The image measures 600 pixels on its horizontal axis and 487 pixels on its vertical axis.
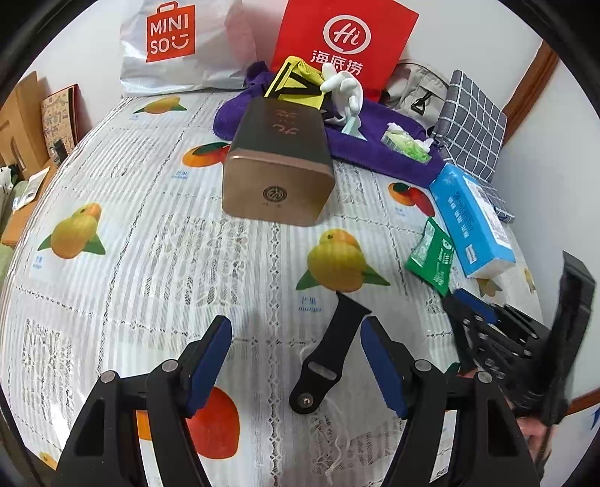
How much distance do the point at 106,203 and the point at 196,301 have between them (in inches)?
5.48

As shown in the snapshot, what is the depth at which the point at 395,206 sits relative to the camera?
25.5 cm

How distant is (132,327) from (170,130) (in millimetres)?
240

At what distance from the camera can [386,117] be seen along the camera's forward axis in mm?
375

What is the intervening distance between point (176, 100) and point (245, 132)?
0.243m

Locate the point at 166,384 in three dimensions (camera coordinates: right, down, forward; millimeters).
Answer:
(-44, 42, 60)

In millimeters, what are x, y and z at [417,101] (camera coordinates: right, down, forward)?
(259, -341, 355)

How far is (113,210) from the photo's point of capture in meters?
0.158

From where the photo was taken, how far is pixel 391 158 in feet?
0.853

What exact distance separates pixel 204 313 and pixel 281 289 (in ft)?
0.188

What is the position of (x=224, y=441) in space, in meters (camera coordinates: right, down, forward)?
(-0.044, 0.112, 0.105)

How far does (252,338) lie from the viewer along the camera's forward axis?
5.67 inches

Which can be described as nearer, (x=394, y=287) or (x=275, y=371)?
(x=275, y=371)

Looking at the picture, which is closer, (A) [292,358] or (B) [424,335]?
(A) [292,358]

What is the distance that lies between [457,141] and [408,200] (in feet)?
0.915

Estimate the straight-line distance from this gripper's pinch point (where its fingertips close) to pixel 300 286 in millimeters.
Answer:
44

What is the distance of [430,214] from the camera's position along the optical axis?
0.274 metres

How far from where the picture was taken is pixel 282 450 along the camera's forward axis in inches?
4.35

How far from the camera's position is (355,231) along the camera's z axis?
0.709ft

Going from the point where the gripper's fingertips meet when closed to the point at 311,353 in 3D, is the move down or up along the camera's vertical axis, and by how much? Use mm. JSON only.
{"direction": "down", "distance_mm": 29}

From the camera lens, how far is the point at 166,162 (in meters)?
0.199

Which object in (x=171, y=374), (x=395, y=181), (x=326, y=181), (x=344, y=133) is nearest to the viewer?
(x=171, y=374)

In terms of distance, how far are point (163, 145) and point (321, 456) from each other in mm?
331

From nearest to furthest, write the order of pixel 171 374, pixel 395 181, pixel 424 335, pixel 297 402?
pixel 171 374, pixel 297 402, pixel 424 335, pixel 395 181

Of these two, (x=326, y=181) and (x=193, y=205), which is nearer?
(x=326, y=181)

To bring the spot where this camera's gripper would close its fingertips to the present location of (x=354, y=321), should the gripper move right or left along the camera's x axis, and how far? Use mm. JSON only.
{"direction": "right", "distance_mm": 45}

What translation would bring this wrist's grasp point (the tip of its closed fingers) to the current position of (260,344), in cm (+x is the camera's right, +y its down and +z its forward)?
(-2.4, 2.0, 1.3)
